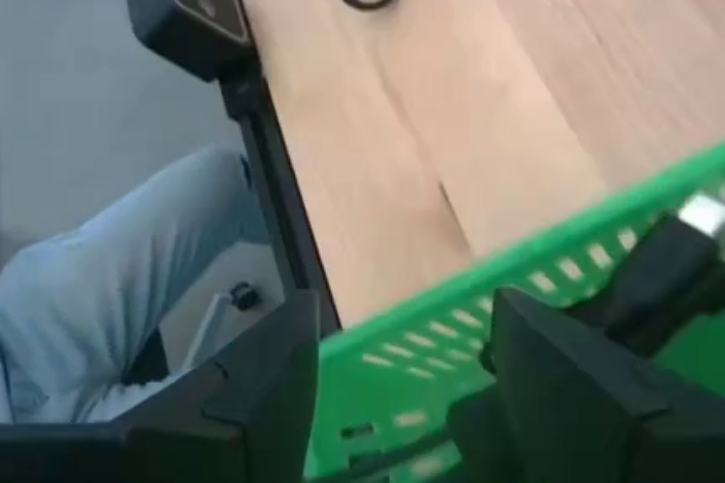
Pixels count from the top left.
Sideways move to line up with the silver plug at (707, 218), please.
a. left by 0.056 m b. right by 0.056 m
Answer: b
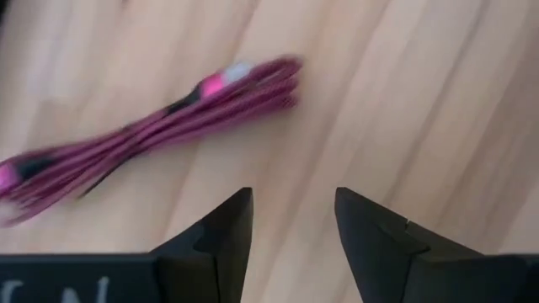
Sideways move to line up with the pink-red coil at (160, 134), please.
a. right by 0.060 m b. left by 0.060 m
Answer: b
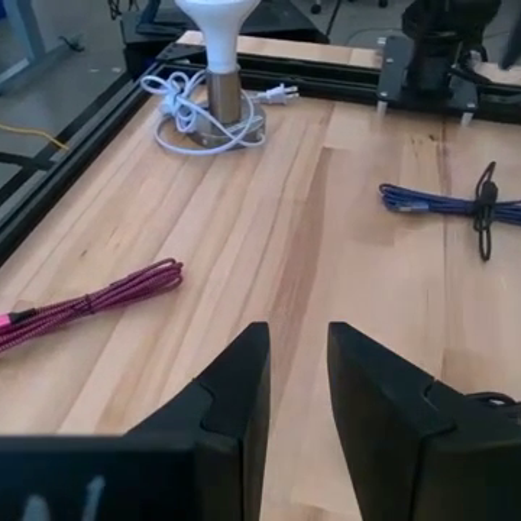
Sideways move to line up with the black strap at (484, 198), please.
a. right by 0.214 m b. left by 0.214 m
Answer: a
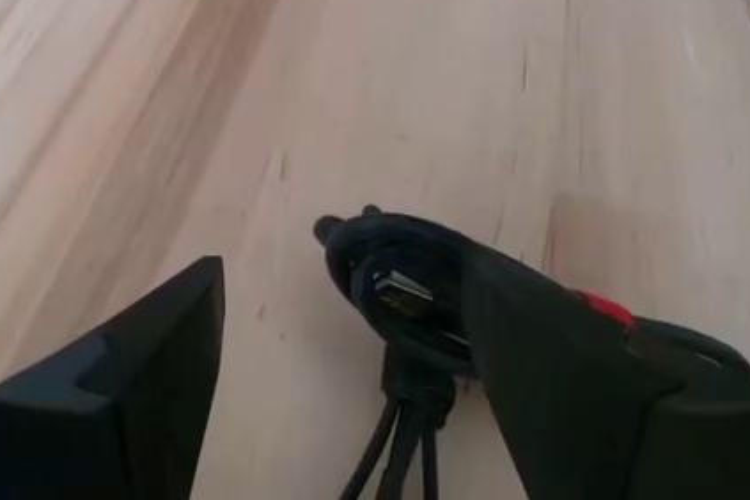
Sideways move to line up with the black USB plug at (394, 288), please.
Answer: right by 0.012 m
